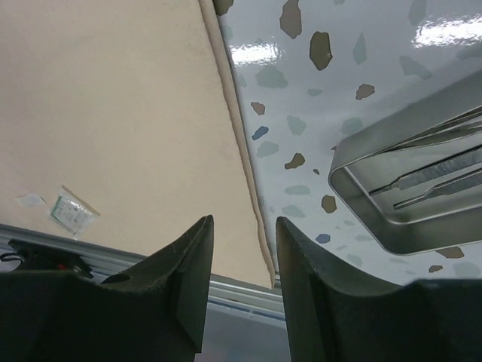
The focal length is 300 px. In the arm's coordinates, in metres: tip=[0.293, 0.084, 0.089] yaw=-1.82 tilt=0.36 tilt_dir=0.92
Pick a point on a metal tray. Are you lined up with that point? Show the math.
Metal tray: pixel (446, 220)
Spot straight below the gripper: (283, 136)
Error right in the picture ≈ 0.118 m
Error up in the picture ≈ -0.038 m
Picture right, in the arm's axes = (cos(yaw), sin(yaw)) = (cos(-1.82), sin(-1.82)) = (-0.247, -0.969)
Picture up, in the arm's axes = (-sin(yaw), cos(yaw)) = (0.969, -0.247)
Move = error right × picture right + error up × picture up = 0.118 × (-0.247, -0.969) + (-0.038) × (0.969, -0.247) = (-0.066, -0.105) m
Goal = tip + move = (0.293, 0.084) + (-0.066, -0.105) = (0.227, -0.021) m
Length of the move = √((-0.066)² + (-0.105)²) = 0.124 m
Lined up (within 0.02 m)? 0.124 ≥ 0.02, so no
